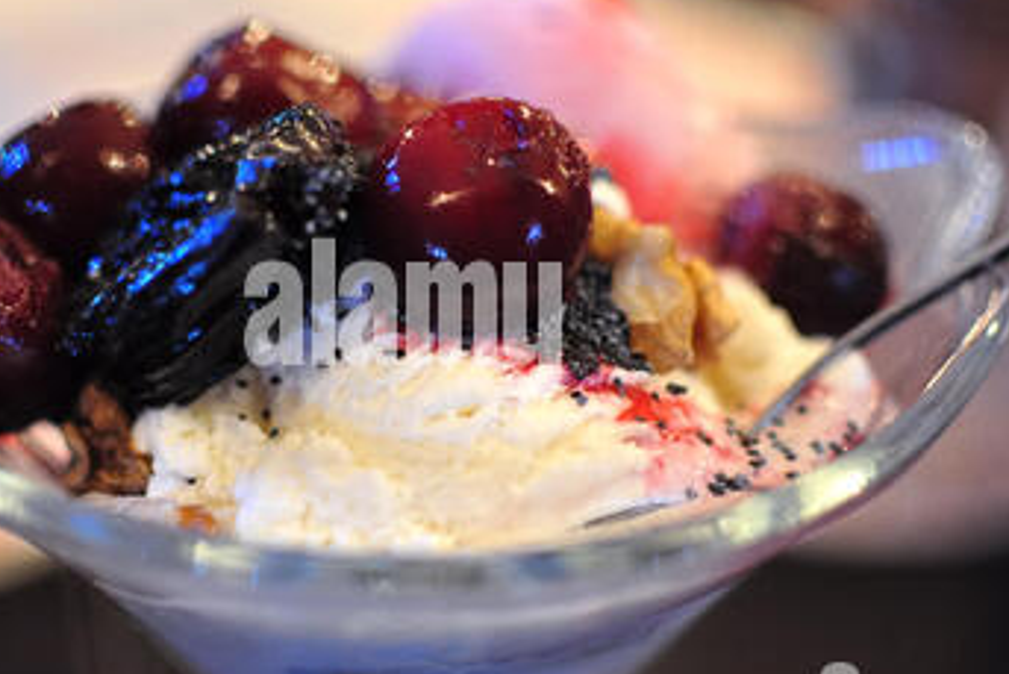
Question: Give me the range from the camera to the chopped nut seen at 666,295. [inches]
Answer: 8.8 inches

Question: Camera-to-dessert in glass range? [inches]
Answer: 8.4 inches

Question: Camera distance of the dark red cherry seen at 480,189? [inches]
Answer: 8.3 inches

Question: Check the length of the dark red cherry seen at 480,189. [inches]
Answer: 0.9 inches

